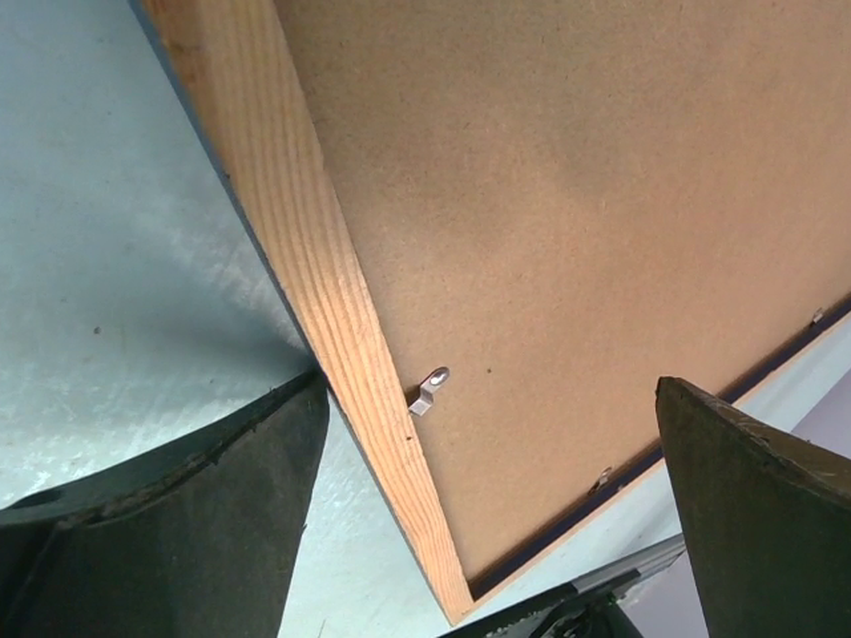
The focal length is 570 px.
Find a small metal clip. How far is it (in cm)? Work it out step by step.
Location: (420, 402)
Edge pixels: (411, 413), (447, 368)
Apparent size = √((447 - 411)² + (413 - 368)²) = 58 px
Physical size ≈ 1.8 cm
Depth = focal length × physical size / apparent size = 570 × 1.8 / 58 = 17.7 cm
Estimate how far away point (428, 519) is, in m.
0.227
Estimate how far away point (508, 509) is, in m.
0.283
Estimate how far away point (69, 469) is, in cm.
12.0
